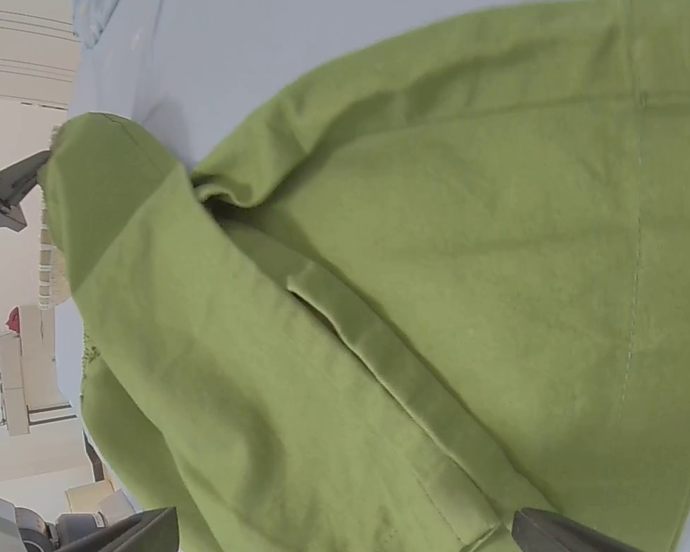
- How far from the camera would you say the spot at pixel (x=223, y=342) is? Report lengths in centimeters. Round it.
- The range from the camera to the spot at pixel (x=223, y=342) is 16 centimeters.
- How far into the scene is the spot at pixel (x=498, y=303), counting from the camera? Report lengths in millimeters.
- The spot at pixel (x=498, y=303) appears at a camera distance of 98 millimeters.
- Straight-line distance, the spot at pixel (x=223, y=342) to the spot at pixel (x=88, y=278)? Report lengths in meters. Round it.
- The spot at pixel (x=88, y=278) lies at a distance from the spot at pixel (x=223, y=342) of about 0.12 meters.
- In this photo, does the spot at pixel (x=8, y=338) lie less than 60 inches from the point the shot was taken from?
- No
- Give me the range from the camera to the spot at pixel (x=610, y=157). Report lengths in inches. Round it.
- The spot at pixel (x=610, y=157) sits 3 inches from the camera.
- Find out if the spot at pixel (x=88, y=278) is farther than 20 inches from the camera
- No
